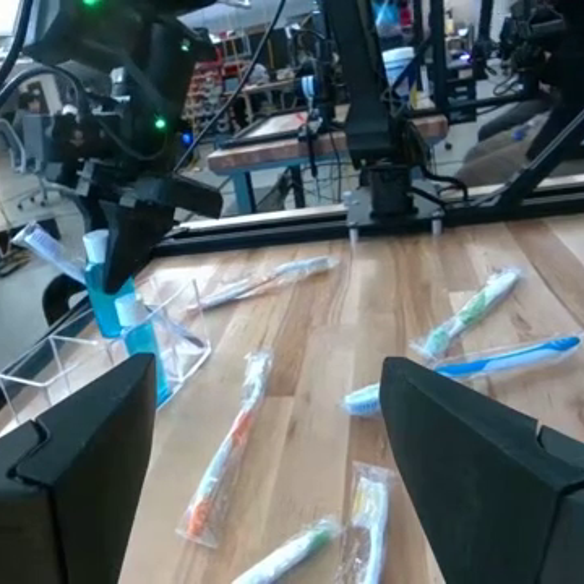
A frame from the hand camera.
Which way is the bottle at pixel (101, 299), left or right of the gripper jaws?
left
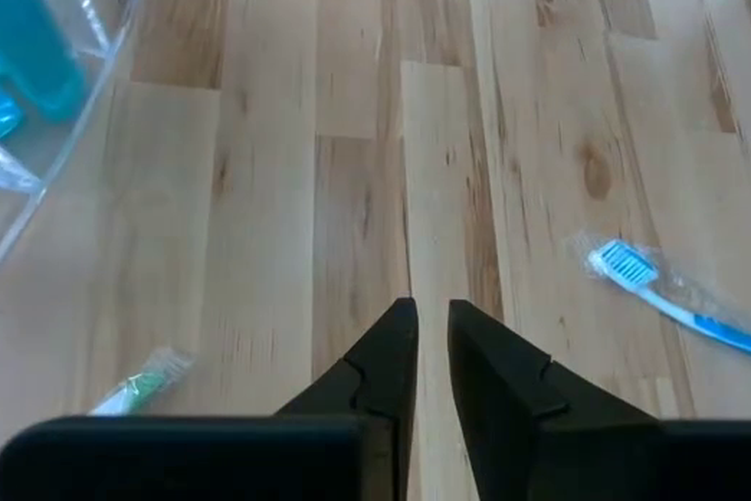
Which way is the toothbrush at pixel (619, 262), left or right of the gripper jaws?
right
